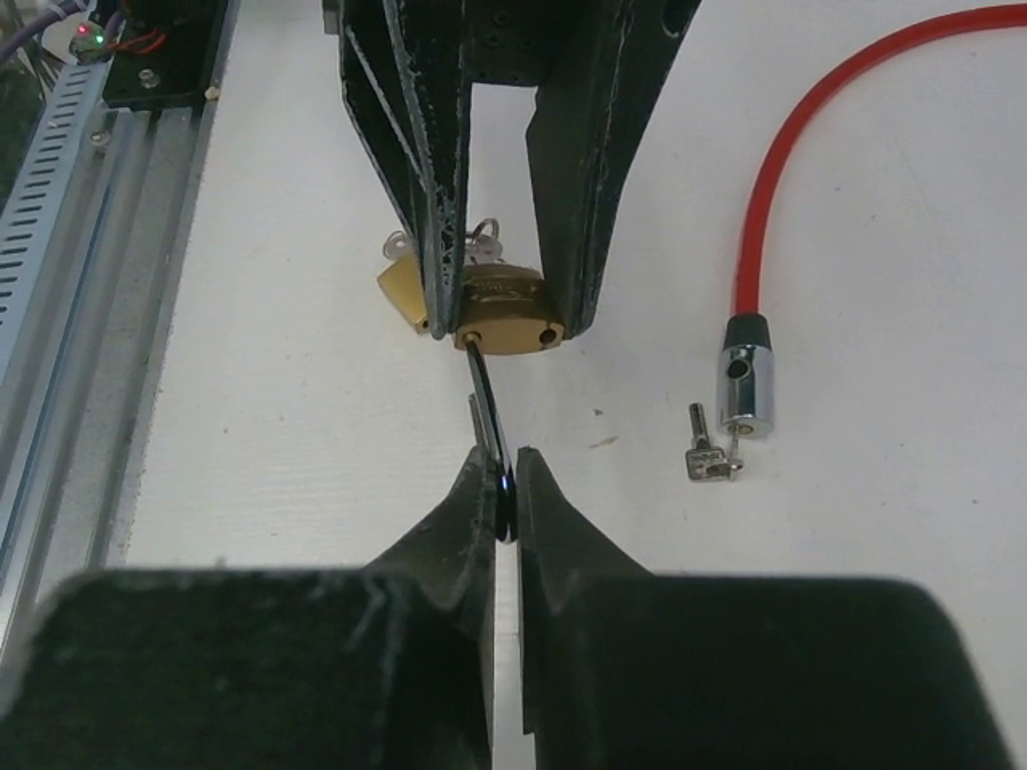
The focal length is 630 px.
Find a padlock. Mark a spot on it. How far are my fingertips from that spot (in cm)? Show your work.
Where the fingertips would meet: at (509, 463), depth ≈ 14.9 cm
Padlock: at (507, 312), depth ≈ 16.2 cm
Ahead = object depth − fingertip depth = 16.2 − 14.9 = 1.3 cm
Right of the fingertips ≈ -0.1 cm
Down from the fingertips ≈ -3.8 cm
Distance = √(ahead² + right² + down²) = √(1.3² + (-0.1)² + (-3.8)²) = 4.0 cm
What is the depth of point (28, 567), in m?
0.297
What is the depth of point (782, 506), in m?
0.291
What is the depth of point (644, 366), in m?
0.327
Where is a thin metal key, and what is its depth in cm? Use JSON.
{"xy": [708, 461], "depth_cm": 29.6}
